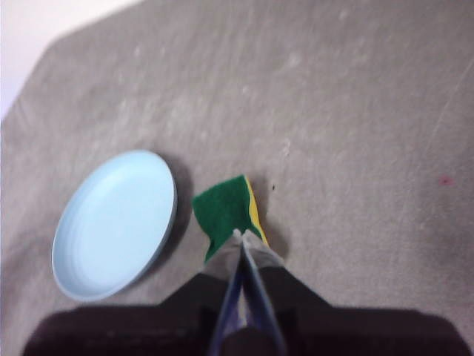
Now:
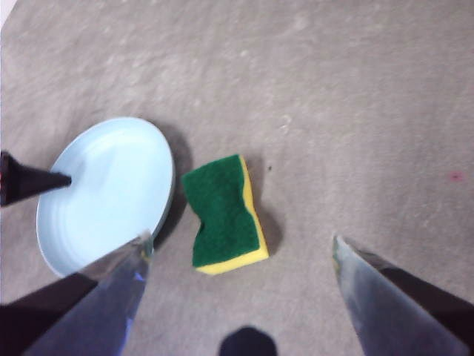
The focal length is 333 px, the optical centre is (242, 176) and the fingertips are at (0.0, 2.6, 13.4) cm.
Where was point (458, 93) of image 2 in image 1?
[441, 108]
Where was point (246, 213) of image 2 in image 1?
[253, 228]
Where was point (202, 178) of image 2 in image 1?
[210, 199]
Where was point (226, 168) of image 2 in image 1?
[232, 188]
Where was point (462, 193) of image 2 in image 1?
[453, 196]
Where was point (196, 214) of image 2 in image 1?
[206, 233]
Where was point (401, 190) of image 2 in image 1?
[397, 198]
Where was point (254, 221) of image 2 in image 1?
[261, 235]
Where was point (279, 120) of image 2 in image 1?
[280, 144]
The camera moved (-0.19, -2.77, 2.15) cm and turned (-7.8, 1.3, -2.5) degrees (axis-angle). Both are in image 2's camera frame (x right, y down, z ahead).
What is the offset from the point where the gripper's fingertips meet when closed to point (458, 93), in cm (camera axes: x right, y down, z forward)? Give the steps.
Match in image 1: (441, 108)
Lens distortion: small
Without the rotation = (441, 108) rotated by (7.8, -1.3, 2.5) degrees = (442, 69)
Shift in y = 69 - 93 = -24 px
Pixels from centre = 69 - 176 = -107 px
Depth = (focal length * move down - pixels from centre * move ahead) / shift = (333 * (-2.77) - (-107) * 2.15) / (-24) = (-922.41 - (-230.05)) / (-24) = -692.36 / (-24) = 28.8 cm
Right of the camera: about 18.5 cm
Down from the camera: about -7.1 cm
From the fingertips = (right, down, depth) - fingertips = (18.5, -7.1, 28.8) - (0.0, 2.6, 13.4) = (18.5, -9.7, 15.4) cm
Between the fingers? no
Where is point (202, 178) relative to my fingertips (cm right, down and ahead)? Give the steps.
Match in image 1: (210, 199)
Lens distortion: small
Without the rotation = (210, 199) rotated by (7.8, -1.3, 2.5) degrees = (202, 152)
Shift in y = 152 - 178 = -26 px
Pixels from centre = 152 - 176 = -24 px
Depth = (focal length * move down - pixels from centre * move ahead) / shift = (333 * (-2.77) - (-24) * 2.15) / (-26) = (-922.41 - (-51.6)) / (-26) = -870.81 / (-26) = 33.5 cm
Right of the camera = (x - centre x) * depth / focal length = (202 - 242) * 33.5 / 333 = -4.0 cm
Down from the camera = (y - centre y) * depth / focal length = (178 - 176) * 33.5 / 333 = 0.2 cm
From the fingertips = (right, down, depth) - fingertips = (-4.0, 0.2, 33.5) - (0.0, 2.6, 13.4) = (-4.0, -2.4, 20.1) cm
Between the fingers? no
